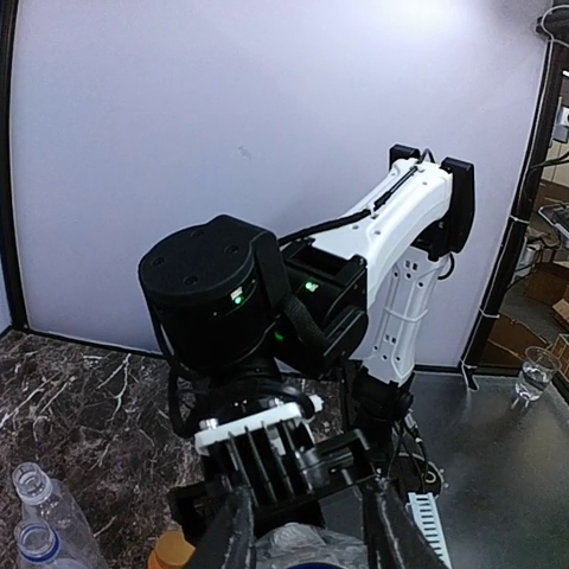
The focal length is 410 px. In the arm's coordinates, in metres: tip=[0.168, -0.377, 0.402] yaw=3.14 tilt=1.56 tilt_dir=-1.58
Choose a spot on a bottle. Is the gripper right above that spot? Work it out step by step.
Bottle: pixel (48, 500)
Spot straight below the gripper: below the image
Gap right in the image ≈ -0.188 m
Gap up in the image ≈ 0.100 m
Image right, in the arm's axes = (cos(yaw), sin(yaw)) = (cos(3.14), sin(3.14)) = (-1.000, 0.002)
Image up, in the arm's axes = (-sin(yaw), cos(yaw)) = (-0.002, -1.000)
Move = gap right * image right + gap up * image up = -0.188 * (-1.000, 0.002) + 0.100 * (-0.002, -1.000) = (0.188, -0.100) m
New position = tip + move = (0.168, -0.377) + (0.188, -0.100) = (0.356, -0.477) m
Distance to move = sqrt(0.188^2 + (-0.100)^2) = 0.213 m
Lined up (within 0.02 m)? 0.213 >= 0.02, so no
